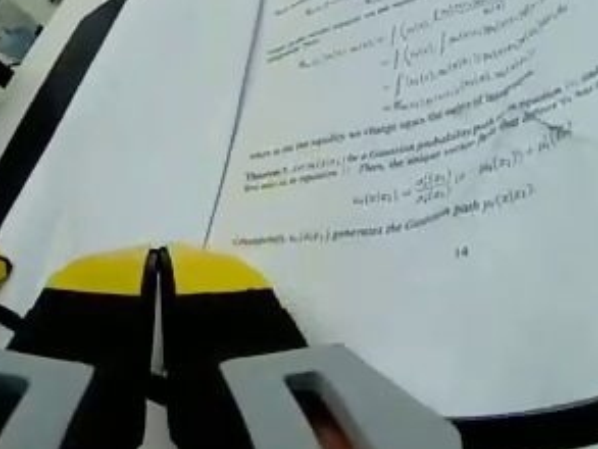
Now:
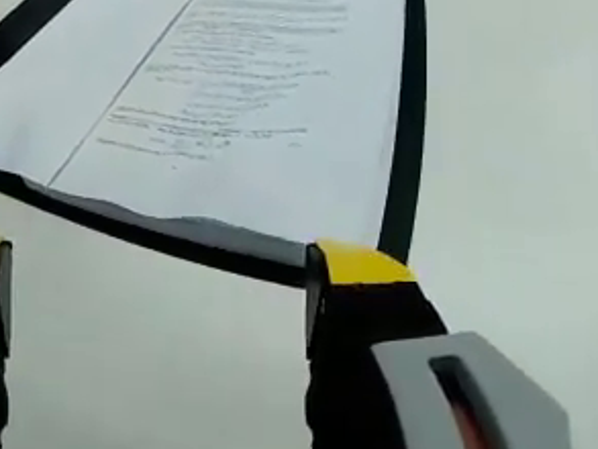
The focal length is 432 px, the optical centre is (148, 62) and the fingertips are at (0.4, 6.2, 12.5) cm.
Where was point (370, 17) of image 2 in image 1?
out of view
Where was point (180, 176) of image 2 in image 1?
[498, 263]
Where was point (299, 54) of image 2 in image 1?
out of view
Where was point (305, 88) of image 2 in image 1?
out of view
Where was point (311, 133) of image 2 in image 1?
out of view
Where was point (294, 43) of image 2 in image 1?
out of view
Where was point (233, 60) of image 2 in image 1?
out of view
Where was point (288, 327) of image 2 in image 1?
out of view
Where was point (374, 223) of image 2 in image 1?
out of view
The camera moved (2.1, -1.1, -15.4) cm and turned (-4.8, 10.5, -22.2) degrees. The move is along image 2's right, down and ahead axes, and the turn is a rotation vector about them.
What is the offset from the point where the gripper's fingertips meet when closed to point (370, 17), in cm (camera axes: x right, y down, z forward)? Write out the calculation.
Same point in image 1: out of view, so can't triangulate
Estimated depth ≈ 27.7 cm
Right of the camera ≈ 15.8 cm
Down from the camera ≈ -3.2 cm
From the fingertips = (right, down, depth) − fingertips = (15.8, -3.2, 27.7) − (0.4, 6.2, 12.5) = (15.4, -9.4, 15.2) cm
Would the fingertips close on that exact spot? no
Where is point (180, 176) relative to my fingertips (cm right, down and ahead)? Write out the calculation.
Same point in image 1: (498, 263)
Lens distortion: too large to triangulate
Estimated depth ≈ 22.4 cm
Right of the camera ≈ 1.7 cm
Down from the camera ≈ 6.1 cm
From the fingertips = (right, down, depth) − fingertips = (1.7, 6.1, 22.4) − (0.4, 6.2, 12.5) = (1.3, -0.1, 9.9) cm
Would the fingertips close on that exact spot? no
